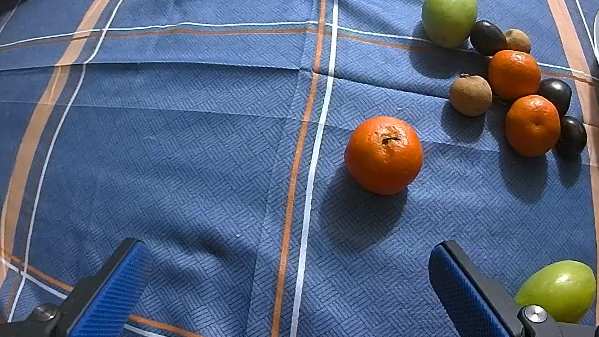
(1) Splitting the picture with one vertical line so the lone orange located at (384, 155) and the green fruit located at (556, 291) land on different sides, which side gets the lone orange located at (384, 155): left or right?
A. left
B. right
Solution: A.
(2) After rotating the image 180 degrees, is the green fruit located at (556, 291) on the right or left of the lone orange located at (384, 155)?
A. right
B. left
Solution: B.
